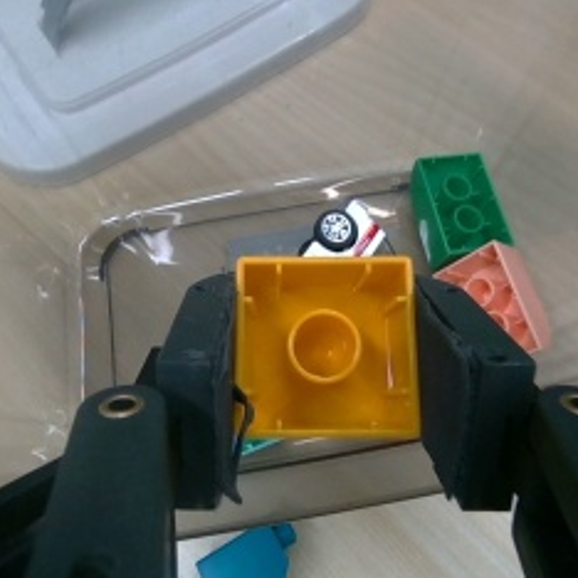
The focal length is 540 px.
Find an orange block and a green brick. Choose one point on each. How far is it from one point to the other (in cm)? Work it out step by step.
Orange block: at (351, 292), depth: about 9.9 cm
Green brick: at (460, 216), depth: about 23.9 cm
Difference in the image plane: about 7.5 cm
Depth difference = 23.9 - 9.9 = 14.0 cm
Straight-line distance = sqrt(difference in the image plane^2 + depth difference^2) = sqrt(7.5^2 + 14.0^2) = 15.9 cm
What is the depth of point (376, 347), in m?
0.095
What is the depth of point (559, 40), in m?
0.302
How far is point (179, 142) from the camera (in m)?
0.285
